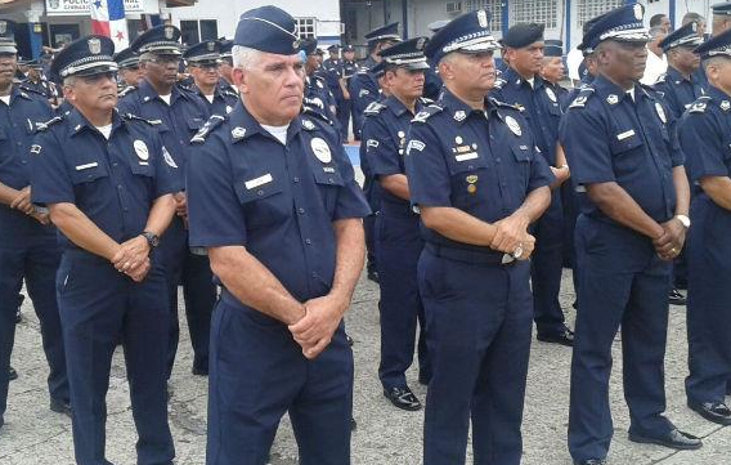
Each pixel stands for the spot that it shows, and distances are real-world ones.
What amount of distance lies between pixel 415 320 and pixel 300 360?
2.22m

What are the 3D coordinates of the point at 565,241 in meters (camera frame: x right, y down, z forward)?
(1.77, 0.08, 6.98)

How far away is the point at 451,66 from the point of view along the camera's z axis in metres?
3.46

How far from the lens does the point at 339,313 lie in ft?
9.08

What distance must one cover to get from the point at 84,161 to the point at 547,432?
2.80 metres

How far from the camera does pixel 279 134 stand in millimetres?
2822

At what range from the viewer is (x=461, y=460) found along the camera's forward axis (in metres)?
3.42

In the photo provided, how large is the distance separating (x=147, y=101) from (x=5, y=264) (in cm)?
159

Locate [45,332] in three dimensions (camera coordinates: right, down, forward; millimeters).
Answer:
(-1938, 608, 4750)

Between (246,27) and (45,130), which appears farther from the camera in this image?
(45,130)

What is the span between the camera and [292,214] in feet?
9.12

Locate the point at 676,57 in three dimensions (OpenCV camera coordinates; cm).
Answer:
(266, -150, 677)

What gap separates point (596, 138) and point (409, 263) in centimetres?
152

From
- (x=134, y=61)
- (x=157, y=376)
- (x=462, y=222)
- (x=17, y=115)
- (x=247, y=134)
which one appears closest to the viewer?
(x=247, y=134)

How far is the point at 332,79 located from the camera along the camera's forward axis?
63.2 ft

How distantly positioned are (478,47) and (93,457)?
261 cm

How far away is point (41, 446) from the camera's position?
4.41 meters

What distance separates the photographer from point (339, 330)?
2.92m

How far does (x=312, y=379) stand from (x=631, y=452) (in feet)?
6.86

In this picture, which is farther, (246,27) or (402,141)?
(402,141)

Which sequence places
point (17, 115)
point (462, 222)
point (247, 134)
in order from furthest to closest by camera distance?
point (17, 115) → point (462, 222) → point (247, 134)

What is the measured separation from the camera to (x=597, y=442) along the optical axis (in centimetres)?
384

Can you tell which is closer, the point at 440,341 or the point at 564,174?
the point at 440,341
